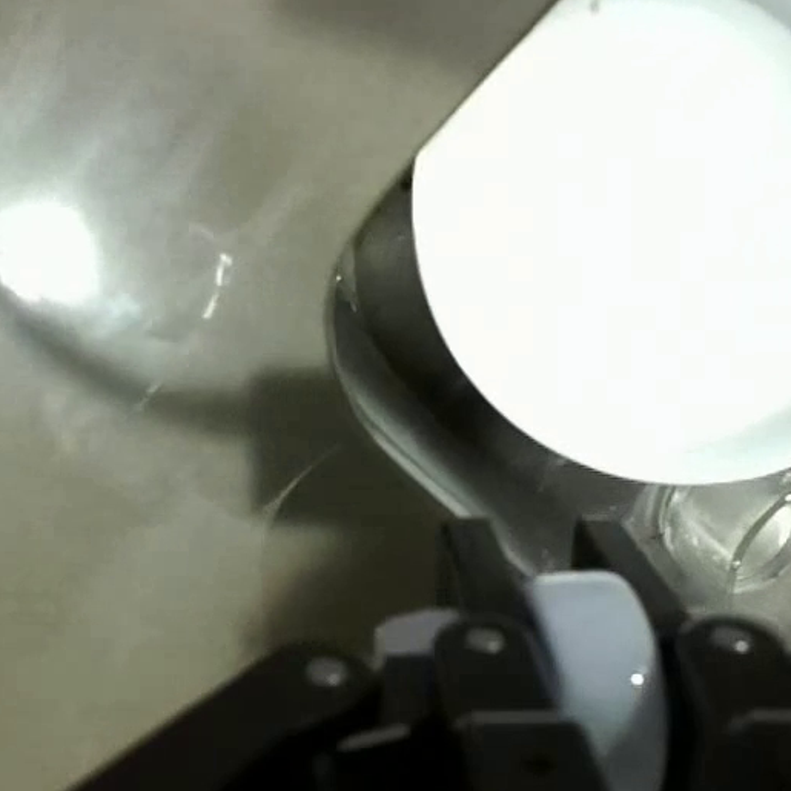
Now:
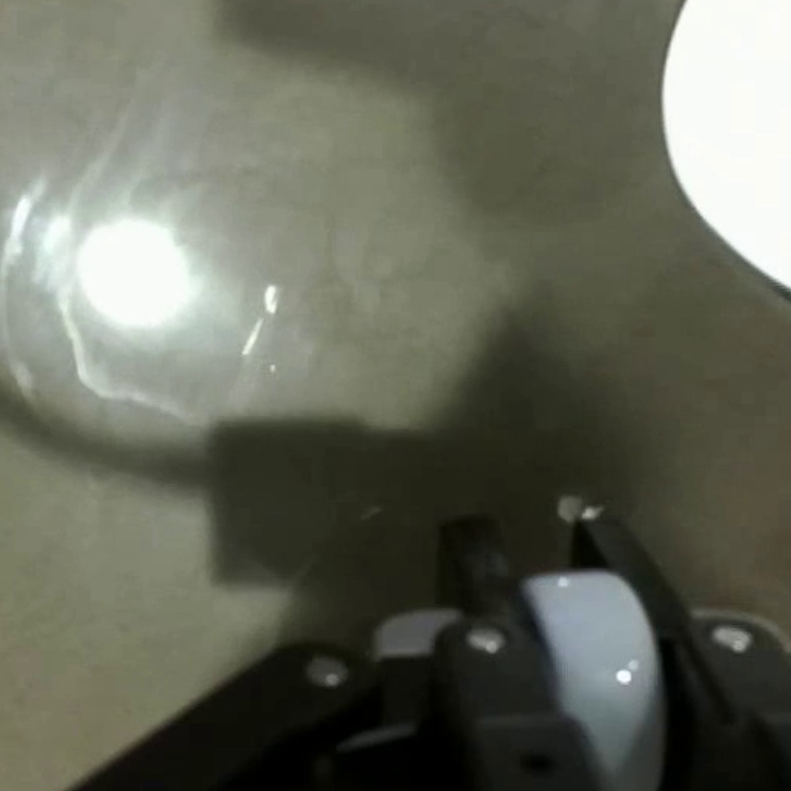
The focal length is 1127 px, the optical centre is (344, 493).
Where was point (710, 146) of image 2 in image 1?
[475, 301]
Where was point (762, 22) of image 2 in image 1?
[534, 198]
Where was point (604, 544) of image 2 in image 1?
on the gripper
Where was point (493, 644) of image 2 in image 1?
on the gripper
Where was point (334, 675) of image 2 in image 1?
on the gripper
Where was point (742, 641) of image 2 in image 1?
on the gripper
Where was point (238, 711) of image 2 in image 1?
on the gripper
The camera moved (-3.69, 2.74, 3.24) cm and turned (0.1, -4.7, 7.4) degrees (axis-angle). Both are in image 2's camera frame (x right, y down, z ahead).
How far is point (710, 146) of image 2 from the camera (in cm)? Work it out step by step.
In image 1: (475, 301)
Lens distortion: small
With the camera's turn undone = (475, 301) rotated by (-0.1, 4.7, -7.4) degrees = (543, 279)
Shift in x = 543 - 710 = -167 px
Pixels from centre = 543 - 344 = 199 px
Depth = (focal length * move right - pixels from centre * move ahead) / shift = (1127 * (-3.69) - 199 * 3.24) / (-167) = (-4158.63 - 644.76) / (-167) = -4803.39 / (-167) = 28.8 cm
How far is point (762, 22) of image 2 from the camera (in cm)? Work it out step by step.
In image 1: (534, 198)
Lens distortion: small
With the camera's turn undone = (534, 198) rotated by (-0.1, 4.7, -7.4) degrees = (590, 167)
Shift in x = 590 - 762 = -172 px
Pixels from centre = 590 - 344 = 246 px
Depth = (focal length * move right - pixels from centre * move ahead) / shift = (1127 * (-3.69) - 246 * 3.24) / (-172) = (-4158.63 - 797.04) / (-172) = -4955.67 / (-172) = 28.8 cm
